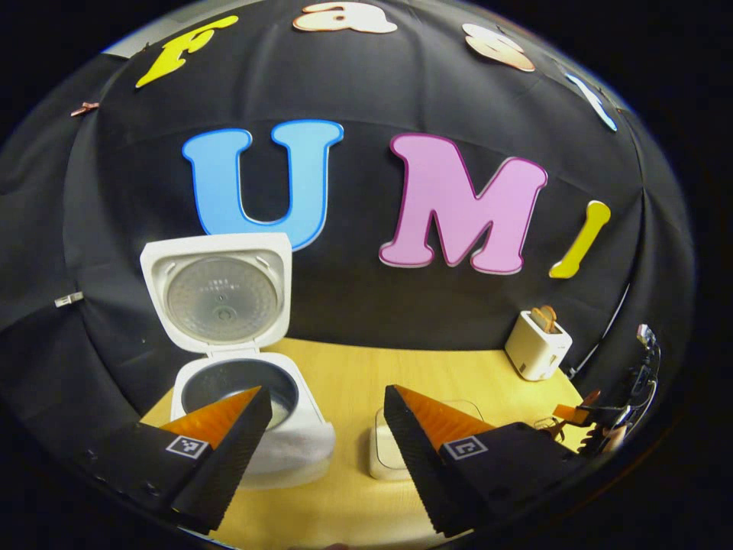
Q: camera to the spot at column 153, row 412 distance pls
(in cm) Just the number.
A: 30.0
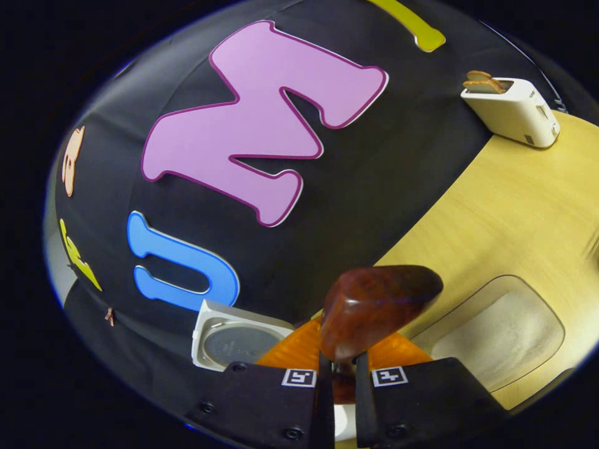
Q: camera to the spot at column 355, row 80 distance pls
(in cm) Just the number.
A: 22.4
